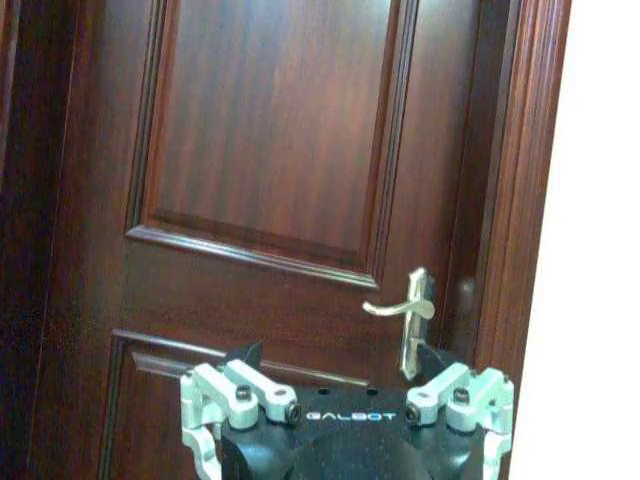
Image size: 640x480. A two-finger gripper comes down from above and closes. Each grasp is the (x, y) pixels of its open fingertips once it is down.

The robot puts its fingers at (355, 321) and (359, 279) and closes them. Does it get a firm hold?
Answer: No

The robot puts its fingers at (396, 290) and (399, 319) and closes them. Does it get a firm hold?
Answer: Yes

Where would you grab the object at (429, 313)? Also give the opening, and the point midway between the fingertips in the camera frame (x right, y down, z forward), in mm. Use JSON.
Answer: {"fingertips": [[393, 318], [394, 292]], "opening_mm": 33, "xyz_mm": [117, 79, 549]}

